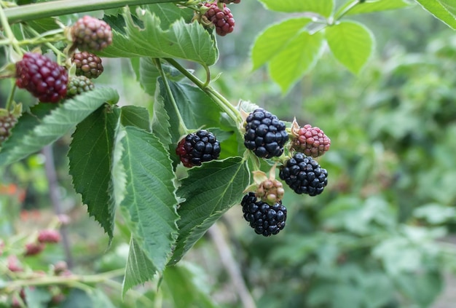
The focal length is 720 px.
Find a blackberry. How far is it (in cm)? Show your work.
Location: (41, 77)
Opposite edges: (19, 61), (65, 94)
Span in the image = sqrt((65 - 19)^2 + (94 - 61)^2) = 57 px
Real span: about 2.4 cm
Distance from the camera = focal length * real span / span in the image = 720 * 2.4 / 57 = 30.3 cm
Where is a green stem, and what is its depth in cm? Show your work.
Location: (170, 96)
Opposite edges: (156, 57), (186, 134)
Span in the image = sqrt((186 - 156)^2 + (134 - 57)^2) = 83 px
Real span: about 4.2 cm
Distance from the camera = focal length * real span / span in the image = 720 * 4.2 / 83 = 36.4 cm
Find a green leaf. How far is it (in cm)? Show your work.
Location: (149, 196)
Opposite edges: (136, 127), (161, 270)
Span in the image = sqrt((161 - 136)^2 + (270 - 127)^2) = 145 px
Real span: about 6.5 cm
Distance from the camera = focal length * real span / span in the image = 720 * 6.5 / 145 = 32.3 cm
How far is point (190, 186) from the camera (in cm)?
34.6
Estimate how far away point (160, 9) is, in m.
0.418
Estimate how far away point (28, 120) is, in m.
0.304
